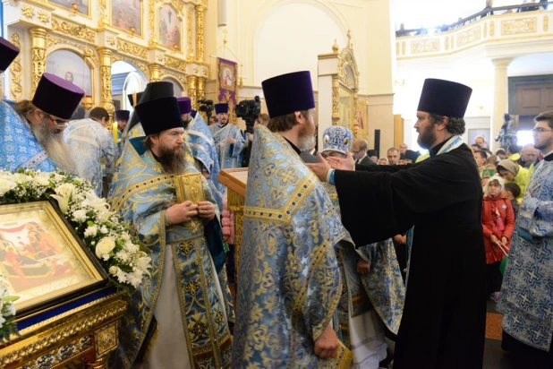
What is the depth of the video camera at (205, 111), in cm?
711.3
